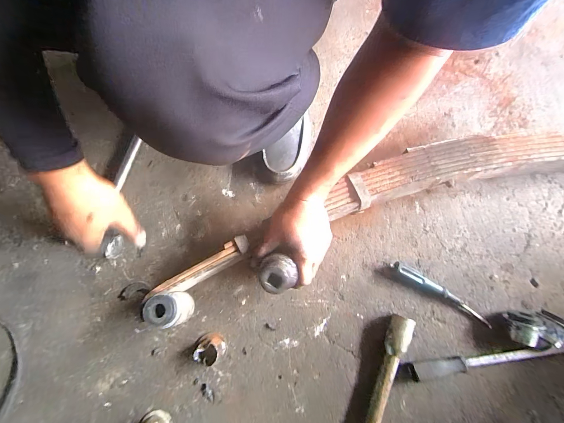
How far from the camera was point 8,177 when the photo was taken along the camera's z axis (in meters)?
0.571

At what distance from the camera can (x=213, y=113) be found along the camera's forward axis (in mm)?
168

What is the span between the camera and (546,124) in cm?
57.8

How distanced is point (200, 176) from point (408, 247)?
0.452 meters

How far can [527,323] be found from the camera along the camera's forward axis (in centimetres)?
45.9

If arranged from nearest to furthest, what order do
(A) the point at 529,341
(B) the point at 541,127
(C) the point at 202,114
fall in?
(C) the point at 202,114, (A) the point at 529,341, (B) the point at 541,127

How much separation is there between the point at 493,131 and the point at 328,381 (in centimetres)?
62.2

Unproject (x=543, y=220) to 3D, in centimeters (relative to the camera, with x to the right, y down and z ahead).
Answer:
(53.0, 1.9, 54.2)

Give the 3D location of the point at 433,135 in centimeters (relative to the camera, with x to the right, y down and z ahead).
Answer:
(33.2, -16.7, 58.7)

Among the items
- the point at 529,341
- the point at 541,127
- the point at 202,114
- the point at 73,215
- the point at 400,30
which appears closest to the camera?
the point at 202,114

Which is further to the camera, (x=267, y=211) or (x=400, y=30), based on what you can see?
(x=267, y=211)

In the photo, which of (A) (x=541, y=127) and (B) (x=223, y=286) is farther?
(A) (x=541, y=127)

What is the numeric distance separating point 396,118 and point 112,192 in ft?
1.297

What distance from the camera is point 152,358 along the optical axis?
48.9 cm

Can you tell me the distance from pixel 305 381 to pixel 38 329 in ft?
1.684

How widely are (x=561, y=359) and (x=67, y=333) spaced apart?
925 millimetres

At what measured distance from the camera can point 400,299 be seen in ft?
1.668

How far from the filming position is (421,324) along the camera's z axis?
0.499 metres

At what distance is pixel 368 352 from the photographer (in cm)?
48.0

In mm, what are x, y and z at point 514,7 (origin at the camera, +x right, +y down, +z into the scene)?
(176, -154, 202)

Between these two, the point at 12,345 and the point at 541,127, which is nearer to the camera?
the point at 12,345

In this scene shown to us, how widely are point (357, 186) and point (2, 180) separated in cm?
74.1

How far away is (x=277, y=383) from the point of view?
1.565ft
